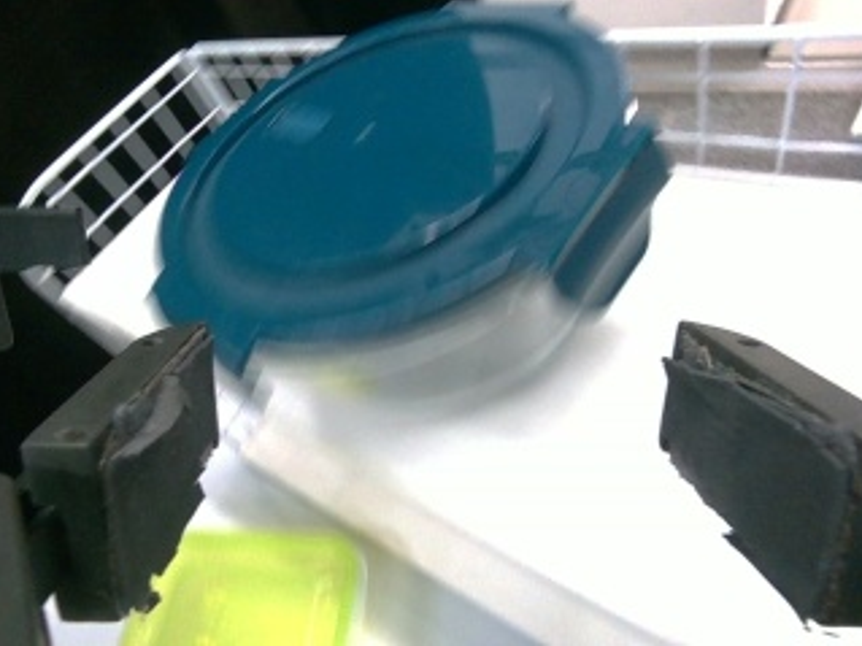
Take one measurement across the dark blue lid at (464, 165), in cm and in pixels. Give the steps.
True size ~ 14.4 cm
Edges: (163, 227), (645, 128)
Apparent size = sqrt((645 - 163)**2 + (227 - 128)**2) = 492 px
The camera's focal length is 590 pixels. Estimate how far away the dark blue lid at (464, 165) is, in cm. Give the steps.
Depth = focal length * true size / apparent size = 590 * 14.4 / 492 = 17.3 cm
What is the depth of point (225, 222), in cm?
18.0
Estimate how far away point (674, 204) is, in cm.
45.0
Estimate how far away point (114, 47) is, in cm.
116.4
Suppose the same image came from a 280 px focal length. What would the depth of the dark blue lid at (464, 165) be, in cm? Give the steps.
Depth = focal length * true size / apparent size = 280 * 14.4 / 492 = 8.2 cm
